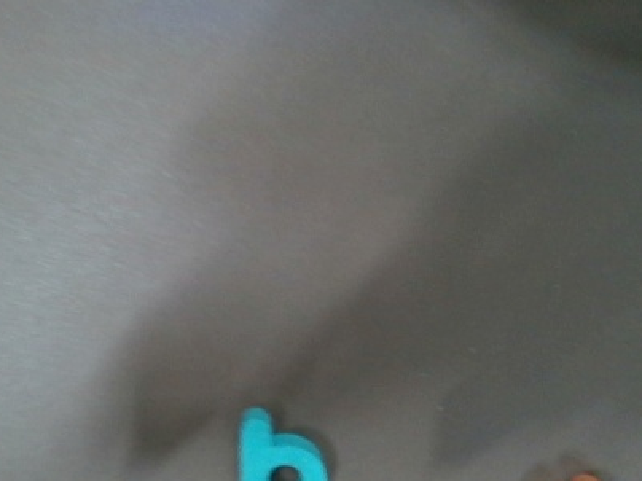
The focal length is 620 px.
<question>Please tell me the depth of the surface at (107, 451) as seen from the camera.</question>
<answer>0.175 meters.</answer>
<question>What distance separates the surface at (610, 343) from the camera?</question>
<answer>0.179 meters.</answer>
<question>How far away from the viewer does the surface at (117, 226) sit?</question>
<answer>0.167 meters.</answer>
<question>What distance is the surface at (217, 472) from the camera at?</question>
<answer>0.177 meters.</answer>
<question>Next, the distance between the surface at (217, 472) and the surface at (395, 394).</question>
<answer>0.058 meters.</answer>
<question>Please tell me the depth of the surface at (282, 199) as seen from the camera.</question>
<answer>0.168 meters.</answer>
<question>So how far away from us is the surface at (265, 136) in this picture?</question>
<answer>0.166 meters.</answer>
<question>At what distance from the camera does the surface at (395, 394) appear?</question>
<answer>0.177 meters.</answer>
